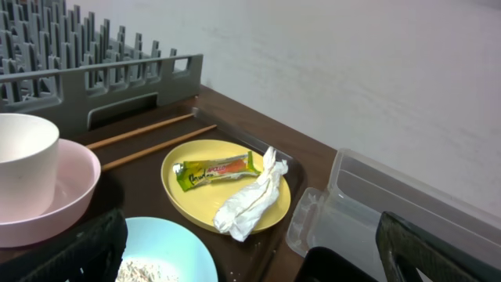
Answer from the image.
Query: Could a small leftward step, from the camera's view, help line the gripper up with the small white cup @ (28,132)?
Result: Yes
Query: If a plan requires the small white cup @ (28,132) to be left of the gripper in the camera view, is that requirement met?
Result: Yes
